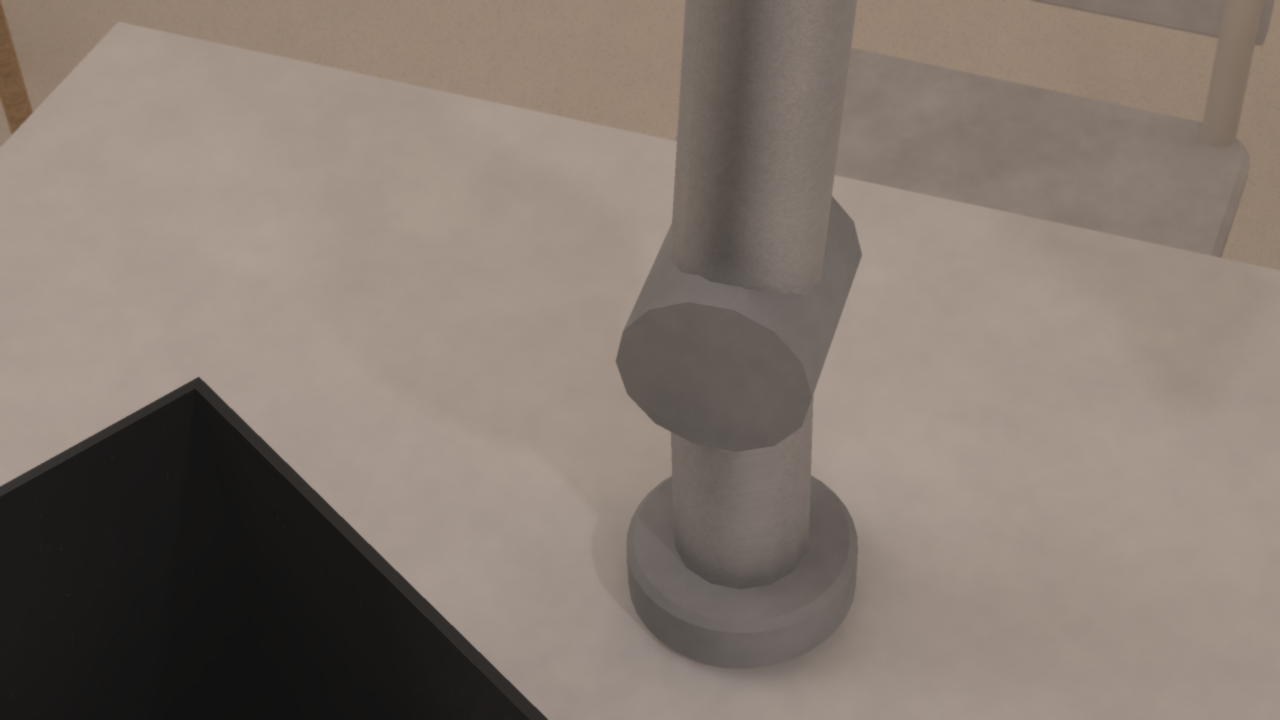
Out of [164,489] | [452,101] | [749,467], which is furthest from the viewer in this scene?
[452,101]

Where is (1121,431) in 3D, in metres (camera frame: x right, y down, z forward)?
(0.258, 0.038, 1.154)

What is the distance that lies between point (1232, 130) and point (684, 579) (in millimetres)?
847

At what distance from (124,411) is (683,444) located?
0.365 meters

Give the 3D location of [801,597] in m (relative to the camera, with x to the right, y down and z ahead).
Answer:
(0.077, 0.114, 1.034)

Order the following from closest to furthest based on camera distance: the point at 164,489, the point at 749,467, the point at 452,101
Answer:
the point at 164,489
the point at 749,467
the point at 452,101

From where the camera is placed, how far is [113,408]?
1.192 metres

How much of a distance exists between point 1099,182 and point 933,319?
0.519 metres

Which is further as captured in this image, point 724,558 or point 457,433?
point 457,433

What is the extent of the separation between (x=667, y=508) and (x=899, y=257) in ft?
0.868

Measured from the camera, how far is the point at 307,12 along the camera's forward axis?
2.688m

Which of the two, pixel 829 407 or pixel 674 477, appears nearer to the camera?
pixel 674 477

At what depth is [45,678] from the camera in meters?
0.915

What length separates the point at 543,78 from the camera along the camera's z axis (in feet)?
8.444

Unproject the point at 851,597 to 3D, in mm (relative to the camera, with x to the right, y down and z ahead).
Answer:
(104, 117, 1065)

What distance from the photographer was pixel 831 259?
94.2 centimetres

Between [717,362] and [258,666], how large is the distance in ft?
0.888

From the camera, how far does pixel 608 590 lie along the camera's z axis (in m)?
1.087

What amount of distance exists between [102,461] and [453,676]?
0.180 meters

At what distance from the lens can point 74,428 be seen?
3.876 ft

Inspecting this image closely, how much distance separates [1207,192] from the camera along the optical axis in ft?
5.495

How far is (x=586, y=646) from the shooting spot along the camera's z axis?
1.061 m
